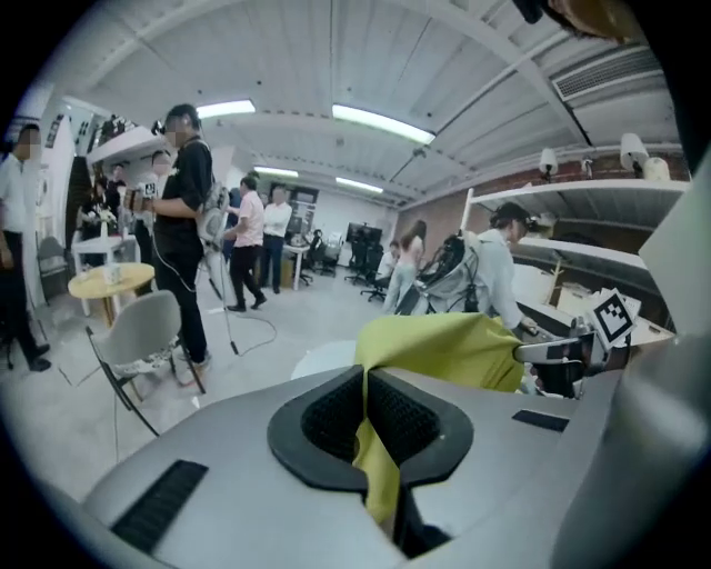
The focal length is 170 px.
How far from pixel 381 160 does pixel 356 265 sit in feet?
8.025

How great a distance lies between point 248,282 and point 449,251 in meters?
2.087

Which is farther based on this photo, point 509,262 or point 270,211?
point 270,211

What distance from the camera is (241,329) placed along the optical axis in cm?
153.1

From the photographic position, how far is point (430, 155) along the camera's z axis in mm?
2329

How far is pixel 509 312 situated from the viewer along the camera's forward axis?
719mm

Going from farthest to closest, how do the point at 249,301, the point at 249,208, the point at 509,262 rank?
1. the point at 249,301
2. the point at 249,208
3. the point at 509,262

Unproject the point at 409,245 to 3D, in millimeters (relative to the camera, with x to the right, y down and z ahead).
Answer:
(691, -545, 2277)

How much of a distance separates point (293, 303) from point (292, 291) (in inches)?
19.06

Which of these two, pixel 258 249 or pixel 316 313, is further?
pixel 316 313

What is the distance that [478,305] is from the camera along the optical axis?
80.3cm

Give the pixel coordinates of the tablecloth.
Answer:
(443, 347)

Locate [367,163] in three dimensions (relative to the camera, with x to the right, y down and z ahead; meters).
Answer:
(0.157, -2.715, 3.327)

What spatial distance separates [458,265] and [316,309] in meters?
2.080

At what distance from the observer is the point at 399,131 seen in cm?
154.1

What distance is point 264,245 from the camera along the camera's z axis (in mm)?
2415

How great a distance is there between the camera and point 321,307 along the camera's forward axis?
8.470 feet

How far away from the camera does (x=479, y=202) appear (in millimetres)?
1495
